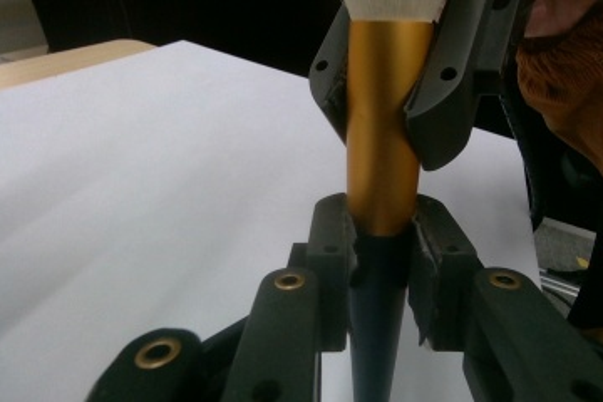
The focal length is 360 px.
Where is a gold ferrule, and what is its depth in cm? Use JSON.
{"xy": [389, 44], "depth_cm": 6.7}
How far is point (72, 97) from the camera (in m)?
0.346
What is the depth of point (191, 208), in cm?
26.0
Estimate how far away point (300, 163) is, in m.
0.333
